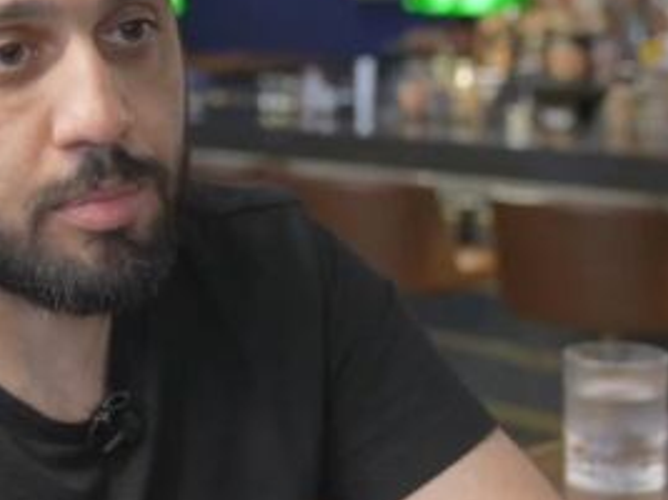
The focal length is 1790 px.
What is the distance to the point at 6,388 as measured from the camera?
140 cm

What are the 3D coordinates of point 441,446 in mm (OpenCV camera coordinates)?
(93, 170, 1562)

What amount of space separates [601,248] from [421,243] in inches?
24.8

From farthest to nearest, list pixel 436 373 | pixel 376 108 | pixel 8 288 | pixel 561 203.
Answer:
pixel 376 108 > pixel 561 203 > pixel 436 373 > pixel 8 288

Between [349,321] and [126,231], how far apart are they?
31cm

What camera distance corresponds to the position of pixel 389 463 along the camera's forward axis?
5.11 ft

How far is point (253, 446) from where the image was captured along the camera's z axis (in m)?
1.51

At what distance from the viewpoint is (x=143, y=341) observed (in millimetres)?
1513

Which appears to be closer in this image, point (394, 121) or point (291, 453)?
point (291, 453)

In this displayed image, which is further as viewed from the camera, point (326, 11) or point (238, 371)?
point (326, 11)

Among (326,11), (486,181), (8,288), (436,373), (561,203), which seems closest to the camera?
(8,288)

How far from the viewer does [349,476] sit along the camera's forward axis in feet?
5.15

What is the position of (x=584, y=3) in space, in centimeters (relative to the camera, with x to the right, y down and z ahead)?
(128, -127, 926)

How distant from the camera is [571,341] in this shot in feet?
16.4

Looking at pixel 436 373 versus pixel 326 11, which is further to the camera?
pixel 326 11

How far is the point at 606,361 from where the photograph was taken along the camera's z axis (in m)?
1.98

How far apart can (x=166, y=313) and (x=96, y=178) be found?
0.22m

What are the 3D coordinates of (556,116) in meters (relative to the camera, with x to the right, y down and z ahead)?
(0.67, -0.41, 5.46)

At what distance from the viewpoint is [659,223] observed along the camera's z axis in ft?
13.6

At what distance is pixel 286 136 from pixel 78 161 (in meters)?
4.37

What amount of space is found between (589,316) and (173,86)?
2.92m

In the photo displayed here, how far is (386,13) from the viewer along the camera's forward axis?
10611 millimetres

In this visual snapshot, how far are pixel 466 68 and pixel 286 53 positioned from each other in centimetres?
494
